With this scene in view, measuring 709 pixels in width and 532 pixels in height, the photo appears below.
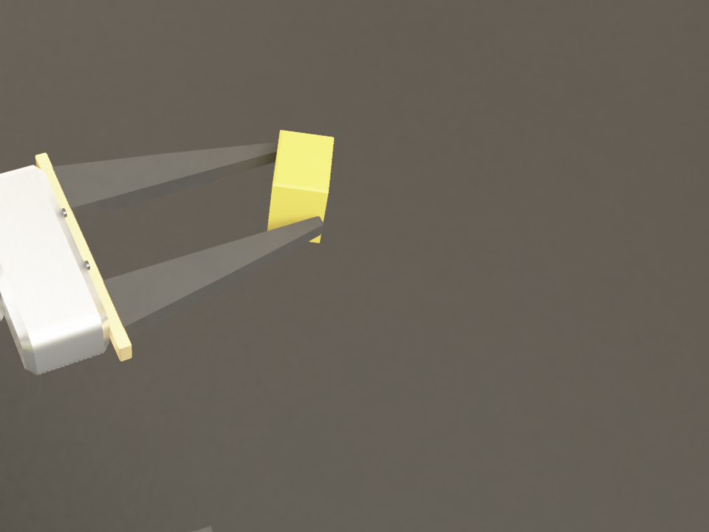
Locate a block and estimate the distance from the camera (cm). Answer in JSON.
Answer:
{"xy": [300, 179], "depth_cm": 61.7}

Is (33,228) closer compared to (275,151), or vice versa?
(33,228)

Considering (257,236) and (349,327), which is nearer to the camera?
(257,236)

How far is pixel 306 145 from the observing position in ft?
2.068

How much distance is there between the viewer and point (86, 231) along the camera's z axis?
2.155m

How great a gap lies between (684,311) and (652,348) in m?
0.109

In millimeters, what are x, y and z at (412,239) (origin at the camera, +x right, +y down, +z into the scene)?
(104, -48, 2174)

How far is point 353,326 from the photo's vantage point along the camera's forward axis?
2.028 metres

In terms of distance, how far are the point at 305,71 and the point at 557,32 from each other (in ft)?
1.854

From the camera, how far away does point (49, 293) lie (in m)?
0.565

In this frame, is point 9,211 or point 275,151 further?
point 275,151

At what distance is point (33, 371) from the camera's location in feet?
1.866

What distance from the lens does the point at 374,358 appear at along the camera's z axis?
1.982 meters

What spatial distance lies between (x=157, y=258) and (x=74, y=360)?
155.7 centimetres

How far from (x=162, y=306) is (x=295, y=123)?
1.823 meters

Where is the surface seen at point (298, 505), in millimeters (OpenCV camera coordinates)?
(-83, 352, 1788)

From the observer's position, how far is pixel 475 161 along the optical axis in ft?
7.620

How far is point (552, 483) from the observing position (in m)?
1.831
